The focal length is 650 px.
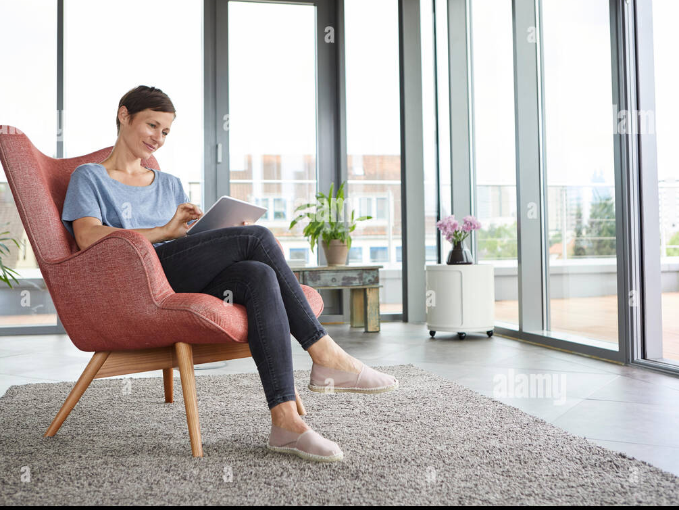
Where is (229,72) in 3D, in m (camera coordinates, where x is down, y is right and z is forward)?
(-1.29, -0.78, 4.57)

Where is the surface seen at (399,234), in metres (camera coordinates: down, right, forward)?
(-0.15, 0.44, 4.78)

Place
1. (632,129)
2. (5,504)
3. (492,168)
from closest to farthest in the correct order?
(5,504) → (632,129) → (492,168)

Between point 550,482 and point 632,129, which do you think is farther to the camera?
point 632,129

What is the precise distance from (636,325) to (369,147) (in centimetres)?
244

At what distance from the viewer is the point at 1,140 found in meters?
1.77

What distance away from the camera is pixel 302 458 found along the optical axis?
1.57 metres

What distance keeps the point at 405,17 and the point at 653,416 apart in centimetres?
352

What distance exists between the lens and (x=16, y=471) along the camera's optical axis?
1498 mm

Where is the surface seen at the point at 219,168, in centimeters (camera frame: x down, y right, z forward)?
(-61, -83, 452)

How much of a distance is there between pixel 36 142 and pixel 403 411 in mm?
3395

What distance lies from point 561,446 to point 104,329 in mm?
1199

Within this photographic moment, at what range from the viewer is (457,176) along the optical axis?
4479 mm

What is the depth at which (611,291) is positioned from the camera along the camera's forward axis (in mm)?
3039

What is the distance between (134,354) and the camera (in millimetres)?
1786

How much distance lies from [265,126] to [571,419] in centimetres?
326

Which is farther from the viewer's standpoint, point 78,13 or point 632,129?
point 78,13

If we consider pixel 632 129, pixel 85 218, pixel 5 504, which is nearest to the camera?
pixel 5 504

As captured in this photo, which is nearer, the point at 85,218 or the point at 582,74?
the point at 85,218

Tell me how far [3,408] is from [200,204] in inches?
97.9

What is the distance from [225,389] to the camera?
8.02ft

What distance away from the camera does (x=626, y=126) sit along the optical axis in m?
2.87

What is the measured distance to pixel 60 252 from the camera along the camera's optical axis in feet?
5.78
